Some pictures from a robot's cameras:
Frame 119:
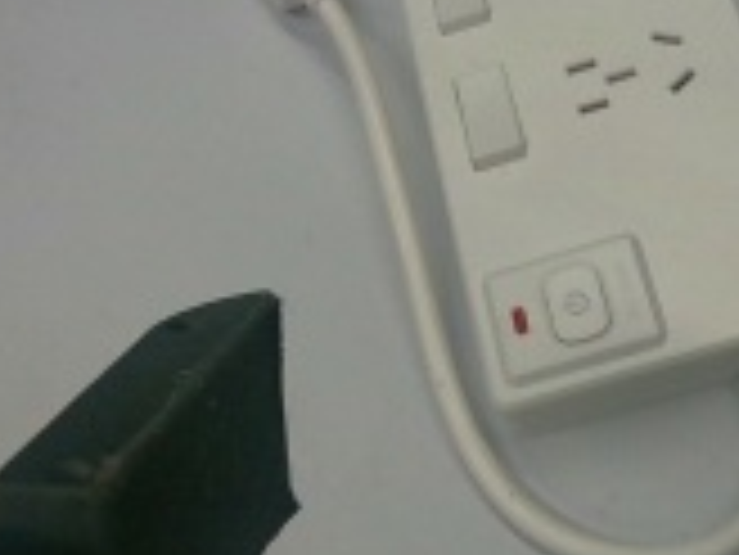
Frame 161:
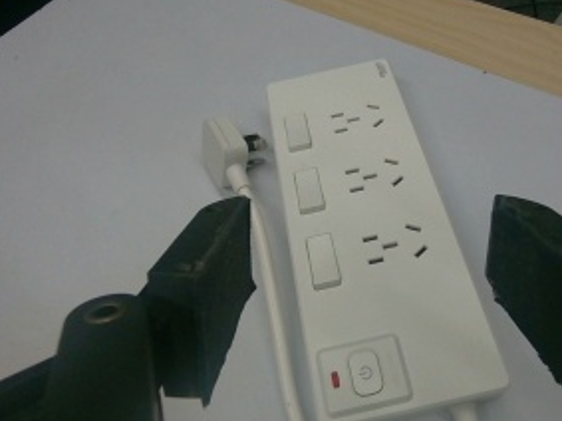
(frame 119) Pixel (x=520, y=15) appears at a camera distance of 0.261 m.
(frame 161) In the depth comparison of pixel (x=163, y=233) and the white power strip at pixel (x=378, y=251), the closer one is the white power strip at pixel (x=378, y=251).
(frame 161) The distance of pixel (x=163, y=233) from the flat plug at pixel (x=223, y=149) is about 0.067 m.
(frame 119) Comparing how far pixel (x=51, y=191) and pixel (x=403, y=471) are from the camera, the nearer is pixel (x=403, y=471).
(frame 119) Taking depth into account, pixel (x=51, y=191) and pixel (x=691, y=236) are 0.200 m apart.
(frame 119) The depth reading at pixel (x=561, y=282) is 0.225 m.
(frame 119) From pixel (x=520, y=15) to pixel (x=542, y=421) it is 0.109 m.
